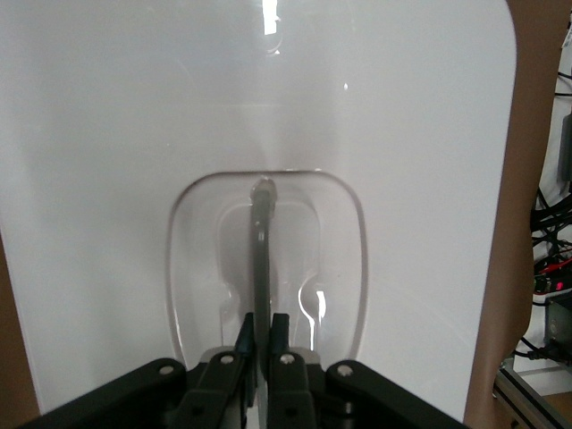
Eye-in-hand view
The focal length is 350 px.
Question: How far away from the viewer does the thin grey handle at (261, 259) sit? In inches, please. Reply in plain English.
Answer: In camera coordinates, the thin grey handle at (261, 259) has a depth of 5.9 inches.

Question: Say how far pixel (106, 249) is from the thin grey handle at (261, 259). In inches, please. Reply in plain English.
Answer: Taking depth into account, pixel (106, 249) and the thin grey handle at (261, 259) are 4.4 inches apart.

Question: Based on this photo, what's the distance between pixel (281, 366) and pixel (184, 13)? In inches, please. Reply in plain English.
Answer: The 3D distance between pixel (281, 366) and pixel (184, 13) comes to 7.3 inches.

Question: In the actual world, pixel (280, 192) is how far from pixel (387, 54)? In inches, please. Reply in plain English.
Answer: A string stretched from pixel (280, 192) to pixel (387, 54) would measure 4.1 inches.

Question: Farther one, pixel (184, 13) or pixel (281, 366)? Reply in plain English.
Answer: Depth comparison of pixel (184, 13) and pixel (281, 366): the farther is pixel (184, 13).

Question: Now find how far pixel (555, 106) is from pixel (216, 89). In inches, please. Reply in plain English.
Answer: A string stretched from pixel (216, 89) to pixel (555, 106) would measure 19.8 inches.

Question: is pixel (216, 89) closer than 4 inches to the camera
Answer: Nope.

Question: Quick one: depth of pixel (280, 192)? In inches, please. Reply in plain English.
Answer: In this image, the depth of pixel (280, 192) is roughly 7.6 inches.

